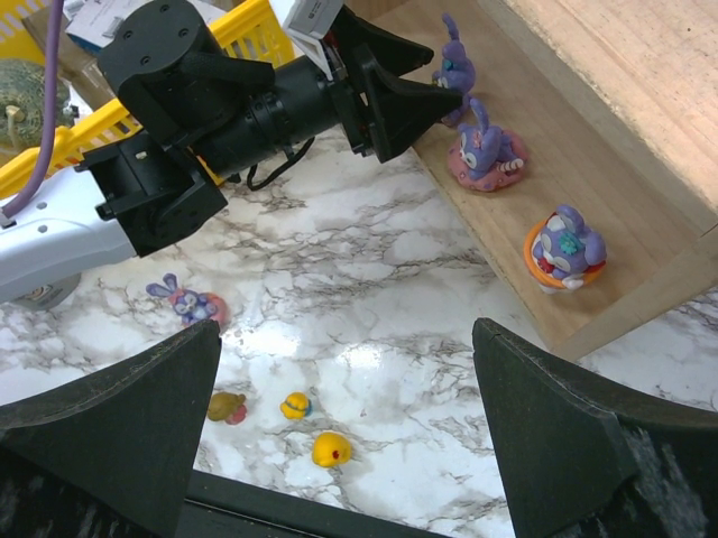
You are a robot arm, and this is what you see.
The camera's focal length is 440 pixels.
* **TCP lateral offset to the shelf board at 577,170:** Right: 188 millimeters
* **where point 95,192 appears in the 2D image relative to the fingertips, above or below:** Above
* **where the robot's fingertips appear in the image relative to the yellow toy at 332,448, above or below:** Above
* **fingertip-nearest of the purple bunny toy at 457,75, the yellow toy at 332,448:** The purple bunny toy
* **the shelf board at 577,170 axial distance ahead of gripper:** 219 millimeters
